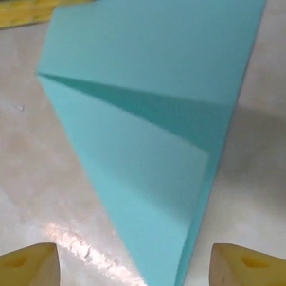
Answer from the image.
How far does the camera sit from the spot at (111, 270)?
~19.9 centimetres
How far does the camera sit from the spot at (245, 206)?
~17.9 centimetres
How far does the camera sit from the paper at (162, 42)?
~18.7 centimetres
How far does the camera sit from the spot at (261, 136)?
~17.8 centimetres
